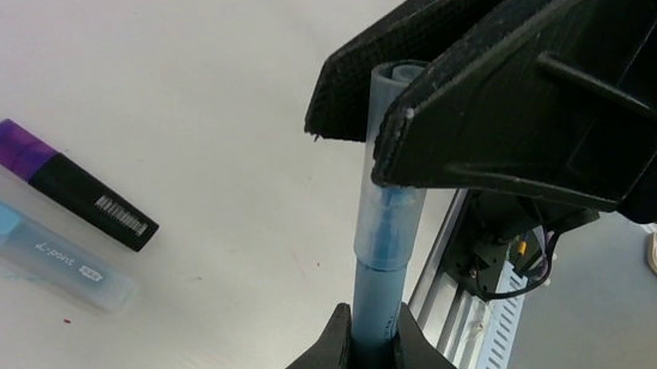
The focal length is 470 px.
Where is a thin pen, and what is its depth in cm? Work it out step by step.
Position in the image: (375, 285)
Endpoints: (356, 257), (408, 262)
Span in pixels = √((408 - 356)² + (262 - 257)²) = 52 px
True span ≈ 1.2 cm
Depth = focal length × true span / span in pixels = 470 × 1.2 / 52 = 10.8 cm
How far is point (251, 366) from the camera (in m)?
0.332
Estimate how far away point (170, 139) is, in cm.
34.9
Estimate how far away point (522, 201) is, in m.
0.462
